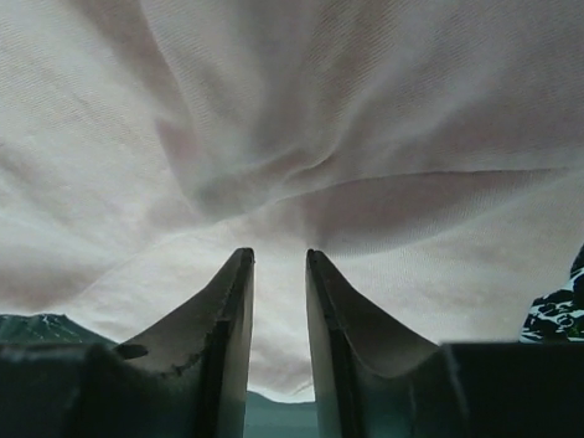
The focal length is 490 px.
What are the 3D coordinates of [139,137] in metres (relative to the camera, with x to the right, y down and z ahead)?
(-0.044, -0.024, 0.139)

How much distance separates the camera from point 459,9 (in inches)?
3.70

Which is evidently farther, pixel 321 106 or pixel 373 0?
pixel 321 106

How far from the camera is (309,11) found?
99mm

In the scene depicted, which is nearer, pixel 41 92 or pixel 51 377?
pixel 51 377

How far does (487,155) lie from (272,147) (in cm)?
5.4

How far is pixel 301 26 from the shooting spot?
0.102m

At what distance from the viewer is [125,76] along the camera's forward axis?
121 mm

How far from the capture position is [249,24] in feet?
0.326

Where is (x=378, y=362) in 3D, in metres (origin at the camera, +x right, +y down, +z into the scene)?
(0.012, 0.020, 0.068)

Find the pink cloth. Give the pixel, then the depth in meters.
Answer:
(290,94), 0.113 meters

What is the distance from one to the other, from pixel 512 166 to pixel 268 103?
0.062 metres

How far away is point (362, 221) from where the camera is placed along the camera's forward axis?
14.5 cm

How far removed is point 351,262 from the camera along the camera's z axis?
171 millimetres

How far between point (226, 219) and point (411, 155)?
6.0 centimetres

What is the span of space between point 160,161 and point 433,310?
0.118m

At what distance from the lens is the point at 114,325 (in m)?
0.233
